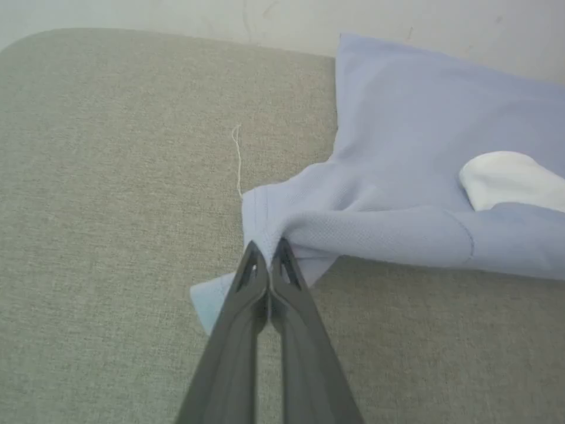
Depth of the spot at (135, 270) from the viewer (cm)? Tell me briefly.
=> 17.9 cm or so.
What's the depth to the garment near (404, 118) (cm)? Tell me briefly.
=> Roughly 26.6 cm.
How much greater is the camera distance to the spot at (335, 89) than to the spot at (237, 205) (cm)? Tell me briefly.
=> Looks like 10.3 cm.
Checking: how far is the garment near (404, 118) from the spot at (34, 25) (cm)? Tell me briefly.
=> approx 64.5 cm
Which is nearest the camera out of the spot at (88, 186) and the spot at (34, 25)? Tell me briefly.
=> The spot at (88, 186), by the look of it.
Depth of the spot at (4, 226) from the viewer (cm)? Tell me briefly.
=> Roughly 18.8 cm from the viewpoint.
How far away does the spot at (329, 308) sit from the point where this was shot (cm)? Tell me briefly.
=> I'd say 18.0 cm.
